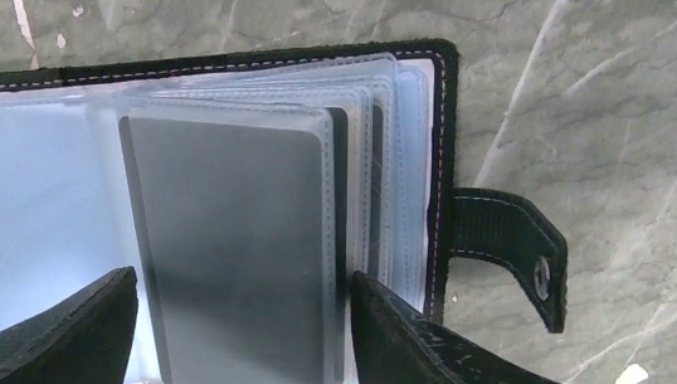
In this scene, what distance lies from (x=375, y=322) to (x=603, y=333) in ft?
0.34

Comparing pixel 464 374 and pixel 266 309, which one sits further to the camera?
pixel 266 309

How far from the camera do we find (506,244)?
15.8cm

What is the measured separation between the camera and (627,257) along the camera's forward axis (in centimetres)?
17.2

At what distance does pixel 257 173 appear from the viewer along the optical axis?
0.13 m

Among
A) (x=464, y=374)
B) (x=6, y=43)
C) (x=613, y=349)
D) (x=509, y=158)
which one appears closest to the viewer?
(x=464, y=374)

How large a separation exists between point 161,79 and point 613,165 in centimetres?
12.5

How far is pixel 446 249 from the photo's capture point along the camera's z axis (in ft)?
0.53

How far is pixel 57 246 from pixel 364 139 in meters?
0.09

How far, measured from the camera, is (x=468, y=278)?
6.71 inches

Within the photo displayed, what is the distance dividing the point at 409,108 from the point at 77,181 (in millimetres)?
92

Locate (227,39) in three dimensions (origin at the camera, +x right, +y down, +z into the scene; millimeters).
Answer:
(-29, -39, 137)

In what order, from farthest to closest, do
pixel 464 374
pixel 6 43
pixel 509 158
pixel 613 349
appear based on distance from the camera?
pixel 613 349, pixel 509 158, pixel 6 43, pixel 464 374

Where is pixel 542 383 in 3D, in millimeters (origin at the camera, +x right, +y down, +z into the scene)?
(29, 27, 80)

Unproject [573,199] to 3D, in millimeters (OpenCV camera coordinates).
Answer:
(66, 2, 164)

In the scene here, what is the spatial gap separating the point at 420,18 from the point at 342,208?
0.168ft

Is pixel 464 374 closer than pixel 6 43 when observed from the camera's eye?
Yes

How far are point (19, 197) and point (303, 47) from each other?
0.09m

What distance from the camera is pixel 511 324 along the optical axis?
0.18m

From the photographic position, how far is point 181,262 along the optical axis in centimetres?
14.3

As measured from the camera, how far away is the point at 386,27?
14.1cm

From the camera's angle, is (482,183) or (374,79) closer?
(374,79)

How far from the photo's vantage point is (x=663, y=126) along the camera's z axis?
0.16 metres
